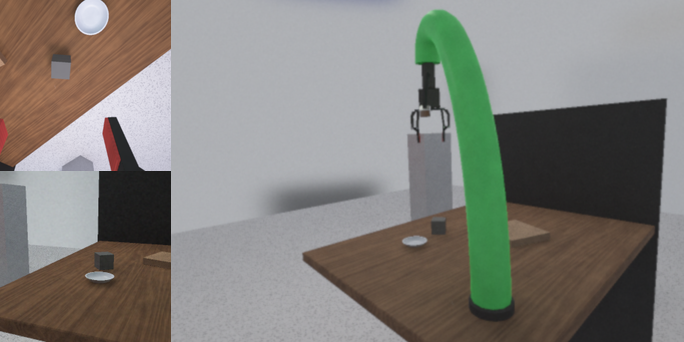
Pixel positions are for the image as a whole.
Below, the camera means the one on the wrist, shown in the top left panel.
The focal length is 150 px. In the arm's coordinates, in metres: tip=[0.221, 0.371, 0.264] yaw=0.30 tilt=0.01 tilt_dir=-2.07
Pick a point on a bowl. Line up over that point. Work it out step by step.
Bowl: at (91, 16)
Spot straight below the gripper: (65, 26)
Error right in the picture ≈ 0.063 m
Error up in the picture ≈ 0.022 m
Picture right, in the arm's axes = (cos(yaw), sin(yaw)) = (cos(0.30), sin(0.30)) = (0.955, 0.296)
Picture up, in the arm's axes = (-sin(yaw), cos(yaw)) = (-0.296, 0.955)
Move = error right · picture right + error up · picture up = 0.063 · (0.955, 0.296) + 0.022 · (-0.296, 0.955) = (0.054, 0.040) m
Target = tip + move = (0.221, 0.371) + (0.054, 0.040) = (0.275, 0.411) m
Distance to move = √(0.054² + 0.040²) = 0.067 m
Already lined up (within 0.02 m)? 0.067 ≥ 0.02, so no
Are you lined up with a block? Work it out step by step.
Block: at (60, 66)
Spot straight below the gripper: (65, 26)
Error right in the picture ≈ -0.012 m
Error up in the picture ≈ -0.087 m
Picture right, in the arm's axes = (cos(yaw), sin(yaw)) = (cos(0.30), sin(0.30)) = (0.955, 0.296)
Picture up, in the arm's axes = (-sin(yaw), cos(yaw)) = (-0.296, 0.955)
Move = error right · picture right + error up · picture up = -0.012 · (0.955, 0.296) + (-0.087) · (-0.296, 0.955) = (0.014, -0.087) m
Target = tip + move = (0.221, 0.371) + (0.014, -0.087) = (0.235, 0.284) m
Distance to move = √(0.014² + (-0.087)²) = 0.088 m
Lined up (within 0.02 m)? 0.088 ≥ 0.02, so no
